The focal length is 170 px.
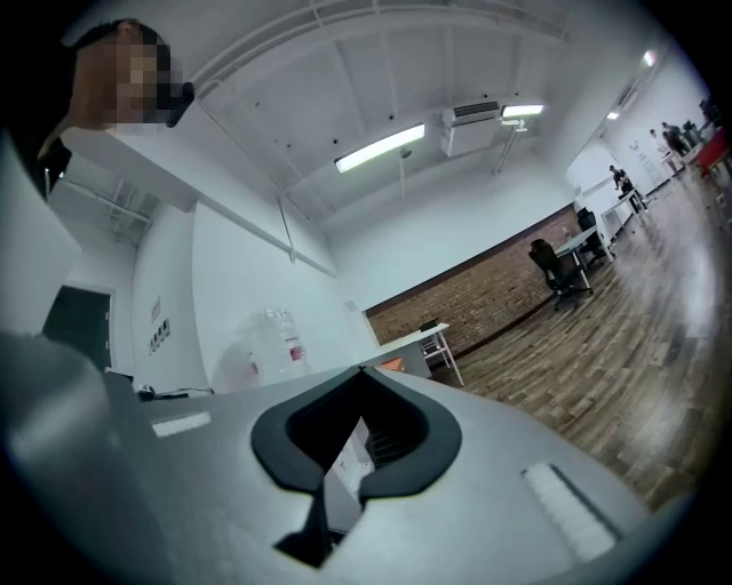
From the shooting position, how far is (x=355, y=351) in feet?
6.999

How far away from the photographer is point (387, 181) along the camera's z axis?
8.351 feet

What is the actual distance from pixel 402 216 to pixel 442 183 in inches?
40.60

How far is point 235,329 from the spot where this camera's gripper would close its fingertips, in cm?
91.8

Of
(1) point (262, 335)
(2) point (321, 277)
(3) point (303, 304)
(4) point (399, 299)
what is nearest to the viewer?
(1) point (262, 335)

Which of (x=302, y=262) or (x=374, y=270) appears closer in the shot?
(x=302, y=262)

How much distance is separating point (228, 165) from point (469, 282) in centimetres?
331.2

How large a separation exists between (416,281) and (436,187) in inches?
69.98

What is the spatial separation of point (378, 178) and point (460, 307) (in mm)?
2418

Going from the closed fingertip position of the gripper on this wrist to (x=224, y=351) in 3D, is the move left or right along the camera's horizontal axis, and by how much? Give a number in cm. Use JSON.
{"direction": "left", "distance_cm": 62.8}

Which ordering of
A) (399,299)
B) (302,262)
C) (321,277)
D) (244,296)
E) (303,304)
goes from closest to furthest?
1. (244,296)
2. (303,304)
3. (302,262)
4. (321,277)
5. (399,299)

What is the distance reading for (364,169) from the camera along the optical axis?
2266mm

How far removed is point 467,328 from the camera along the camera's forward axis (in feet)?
7.924

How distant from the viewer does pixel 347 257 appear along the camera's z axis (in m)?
2.949

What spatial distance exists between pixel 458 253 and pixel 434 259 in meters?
0.407

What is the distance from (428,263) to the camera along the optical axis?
2609 mm

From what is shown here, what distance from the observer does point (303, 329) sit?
1334 mm

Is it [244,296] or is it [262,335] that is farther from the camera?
[244,296]

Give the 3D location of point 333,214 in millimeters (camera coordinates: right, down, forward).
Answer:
(-532, -1189, 2724)

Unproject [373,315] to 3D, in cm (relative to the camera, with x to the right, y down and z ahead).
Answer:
(12.9, 49.2, 280.2)

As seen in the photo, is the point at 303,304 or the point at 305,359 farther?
the point at 303,304

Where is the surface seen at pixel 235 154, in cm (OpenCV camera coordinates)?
(-125.4, -126.3, 118.2)

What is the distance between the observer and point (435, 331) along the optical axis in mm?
1772

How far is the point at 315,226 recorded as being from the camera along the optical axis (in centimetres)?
275.9

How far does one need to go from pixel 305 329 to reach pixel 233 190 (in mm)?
1269

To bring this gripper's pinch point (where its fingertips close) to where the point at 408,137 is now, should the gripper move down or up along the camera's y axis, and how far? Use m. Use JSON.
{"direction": "up", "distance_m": 1.725}

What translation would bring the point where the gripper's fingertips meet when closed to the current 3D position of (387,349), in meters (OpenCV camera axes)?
(0.270, 0.716, 1.918)
